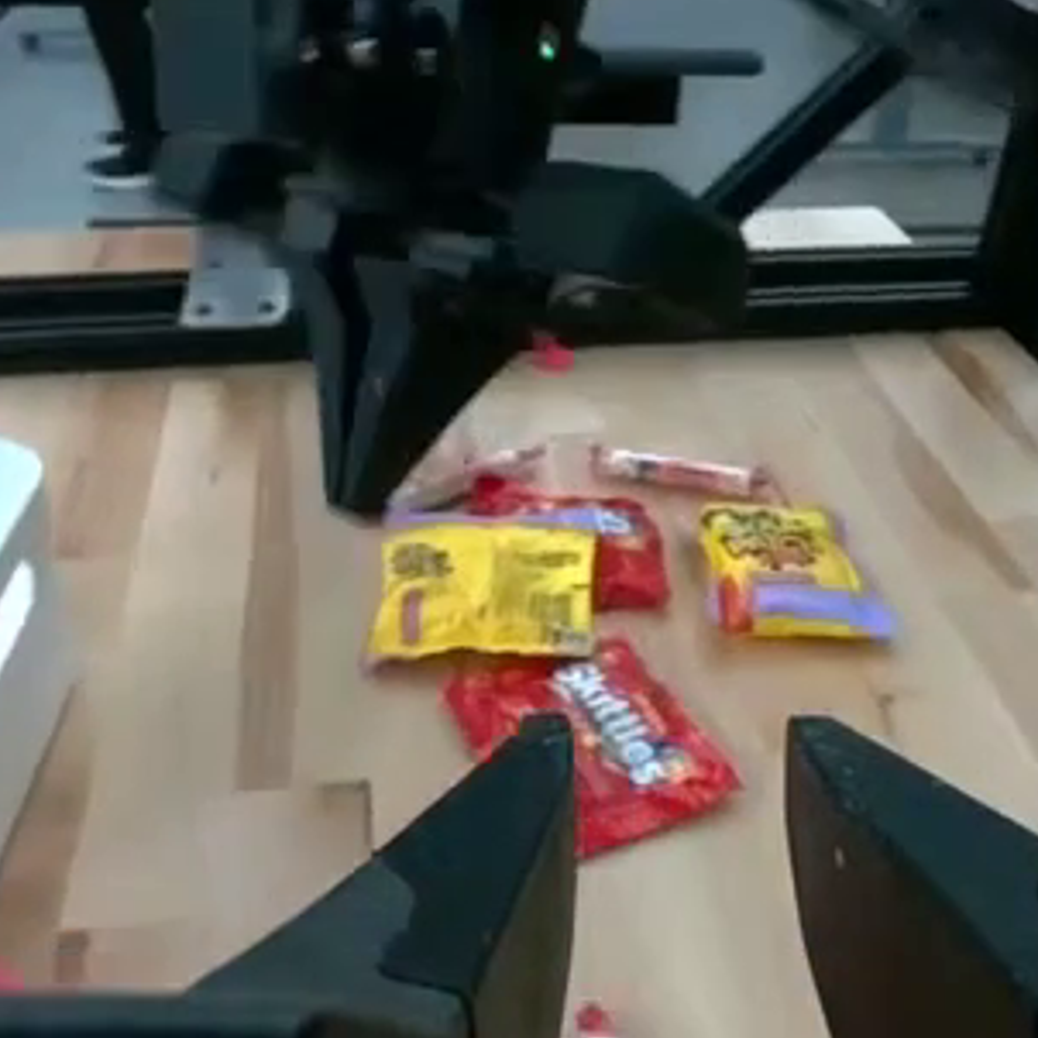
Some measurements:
| the yellow packet at (x=486, y=579) grasp width | 8 cm |
| nearer the camera, the yellow packet at (x=486, y=579) or the red candy packet at (x=654, y=775) | the red candy packet |
